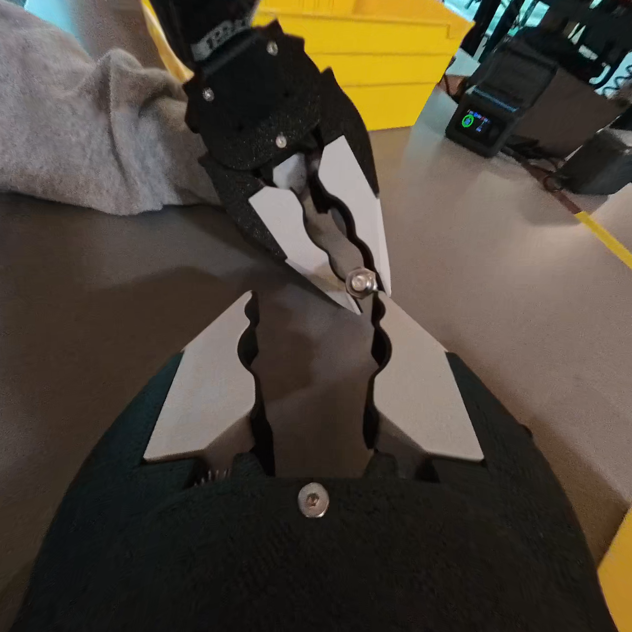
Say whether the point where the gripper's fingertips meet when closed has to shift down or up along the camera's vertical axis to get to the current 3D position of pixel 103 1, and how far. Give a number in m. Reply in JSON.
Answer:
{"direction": "up", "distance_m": 0.465}

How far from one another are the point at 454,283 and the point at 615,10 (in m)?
1.97

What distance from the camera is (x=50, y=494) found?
0.12 meters

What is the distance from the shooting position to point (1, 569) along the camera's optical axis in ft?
0.36

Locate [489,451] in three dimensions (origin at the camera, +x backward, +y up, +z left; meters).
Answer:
(-0.062, -0.032, -0.041)

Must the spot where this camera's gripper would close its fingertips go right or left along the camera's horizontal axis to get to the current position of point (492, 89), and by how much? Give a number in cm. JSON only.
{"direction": "right", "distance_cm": 22.1}

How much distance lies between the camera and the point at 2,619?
0.10 meters

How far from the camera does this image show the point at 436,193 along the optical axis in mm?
299

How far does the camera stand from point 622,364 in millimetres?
220

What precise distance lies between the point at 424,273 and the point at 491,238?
10.3 centimetres

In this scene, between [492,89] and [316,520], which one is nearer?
[316,520]

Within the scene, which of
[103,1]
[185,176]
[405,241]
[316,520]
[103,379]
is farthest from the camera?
[103,1]

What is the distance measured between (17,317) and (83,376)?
59 millimetres

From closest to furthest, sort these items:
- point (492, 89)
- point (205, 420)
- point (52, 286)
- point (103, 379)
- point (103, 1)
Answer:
point (205, 420) < point (103, 379) < point (52, 286) < point (492, 89) < point (103, 1)

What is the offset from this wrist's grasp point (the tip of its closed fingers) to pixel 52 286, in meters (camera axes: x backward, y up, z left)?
(-0.020, 0.006, 0.172)

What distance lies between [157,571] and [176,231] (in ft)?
0.72

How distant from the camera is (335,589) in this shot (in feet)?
0.13

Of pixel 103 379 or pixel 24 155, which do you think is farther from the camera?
pixel 24 155

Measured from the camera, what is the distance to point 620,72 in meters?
1.92

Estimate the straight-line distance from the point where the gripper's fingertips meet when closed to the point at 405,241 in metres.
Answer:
0.14

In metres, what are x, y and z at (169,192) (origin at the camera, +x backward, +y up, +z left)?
(-0.216, 0.100, 0.119)

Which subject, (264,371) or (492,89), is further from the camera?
(492,89)

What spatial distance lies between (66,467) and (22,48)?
0.26 metres

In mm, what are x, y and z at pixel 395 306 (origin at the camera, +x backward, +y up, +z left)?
(-122, 4, -37)

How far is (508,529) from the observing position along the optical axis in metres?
0.05

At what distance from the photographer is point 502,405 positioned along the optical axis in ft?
0.24

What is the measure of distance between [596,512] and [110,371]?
0.984 ft
